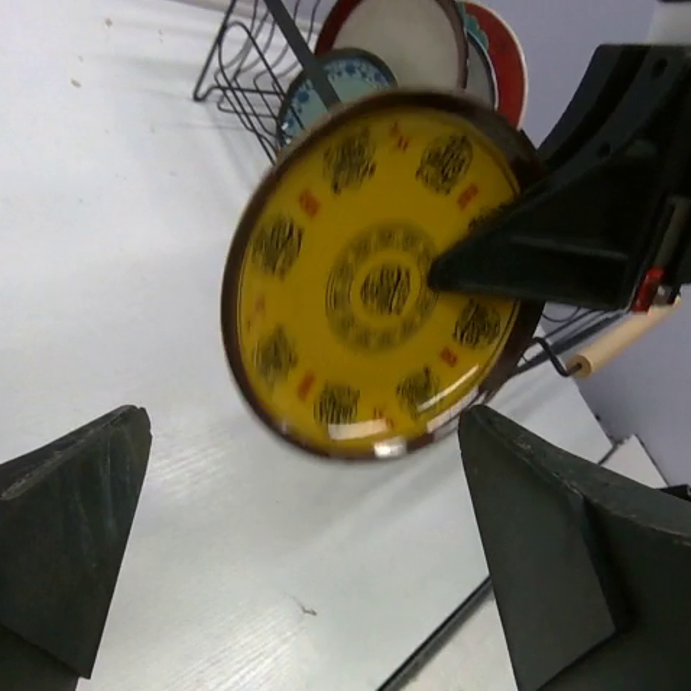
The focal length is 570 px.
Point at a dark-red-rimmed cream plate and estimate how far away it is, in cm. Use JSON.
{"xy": [414, 33], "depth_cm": 54.4}
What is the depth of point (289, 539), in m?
0.412
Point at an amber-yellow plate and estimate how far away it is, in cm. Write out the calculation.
Location: (359, 362)
Opposite edges: (377, 94), (381, 456)
Span in the image = √((381 - 377)² + (456 - 94)²) = 362 px
Physical span ≈ 14.3 cm
Distance = focal length × physical span / span in the image = 570 × 14.3 / 362 = 22.5 cm
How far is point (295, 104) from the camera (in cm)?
56.9
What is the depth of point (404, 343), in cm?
24.6
